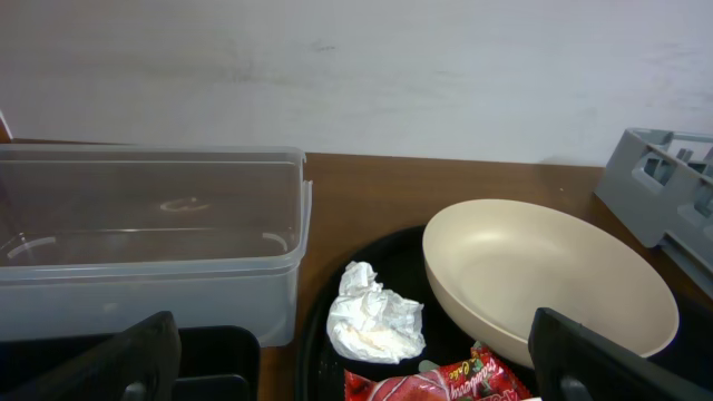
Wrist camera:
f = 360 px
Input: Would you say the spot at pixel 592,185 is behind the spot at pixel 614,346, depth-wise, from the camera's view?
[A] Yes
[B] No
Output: A
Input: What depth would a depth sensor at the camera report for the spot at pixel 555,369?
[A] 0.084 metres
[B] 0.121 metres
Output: A
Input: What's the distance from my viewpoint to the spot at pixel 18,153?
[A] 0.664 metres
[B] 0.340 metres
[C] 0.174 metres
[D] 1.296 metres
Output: B
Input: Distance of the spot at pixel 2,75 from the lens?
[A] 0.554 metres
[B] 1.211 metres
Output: A
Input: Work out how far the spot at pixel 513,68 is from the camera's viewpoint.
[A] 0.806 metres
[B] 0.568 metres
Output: B
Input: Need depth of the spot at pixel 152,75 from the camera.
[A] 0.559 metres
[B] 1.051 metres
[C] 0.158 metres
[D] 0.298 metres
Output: A
